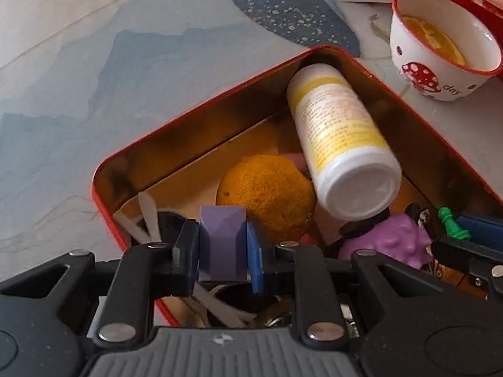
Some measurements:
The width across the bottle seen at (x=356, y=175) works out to 0.041 metres.
